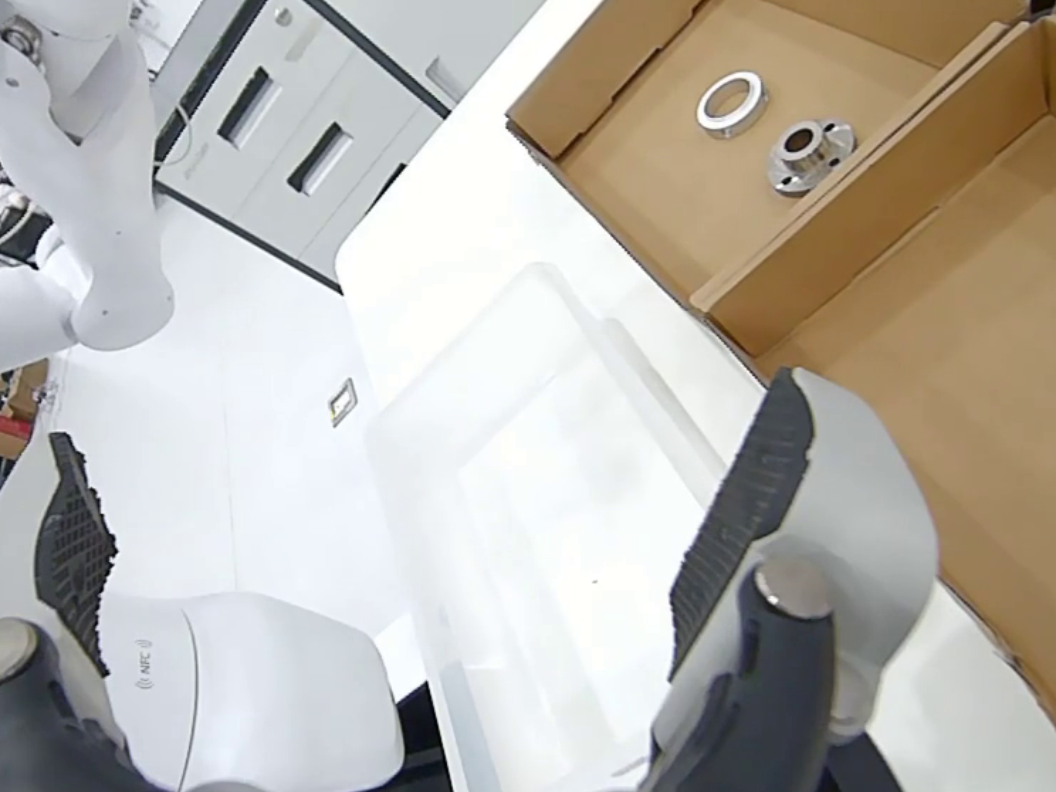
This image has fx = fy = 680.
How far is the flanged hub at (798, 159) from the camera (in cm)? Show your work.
Actual span ≈ 5.7 cm
Edges: (772, 184), (840, 122)
Span in the image = sqrt((840 - 772)^2 + (184 - 122)^2) = 92 px
Distance = focal length * actual span / span in the image = 680 * 5.7 / 92 = 42.1 cm
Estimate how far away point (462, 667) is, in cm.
41.6
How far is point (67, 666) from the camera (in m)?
0.081
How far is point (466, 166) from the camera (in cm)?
77.1
